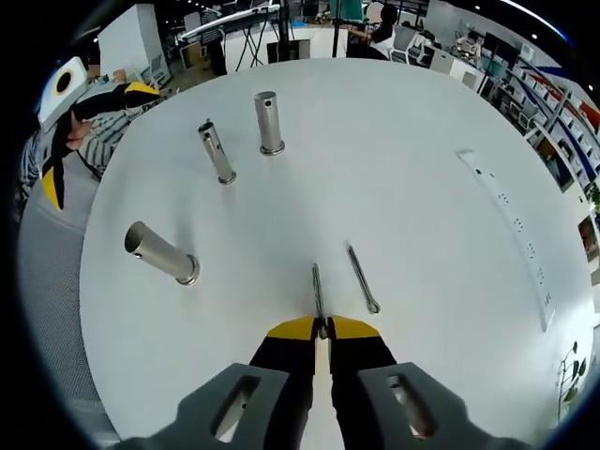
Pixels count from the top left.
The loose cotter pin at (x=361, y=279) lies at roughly 13.5cm from the camera.
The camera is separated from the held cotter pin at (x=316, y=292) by 13.2cm.
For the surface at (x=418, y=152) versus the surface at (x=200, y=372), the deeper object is the surface at (x=418, y=152).
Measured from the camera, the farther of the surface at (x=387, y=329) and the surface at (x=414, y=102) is the surface at (x=414, y=102).
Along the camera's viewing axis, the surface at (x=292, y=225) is 15.6cm out.
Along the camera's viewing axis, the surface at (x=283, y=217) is 16.0cm out.
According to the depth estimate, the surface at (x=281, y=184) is 17.5cm from the camera.
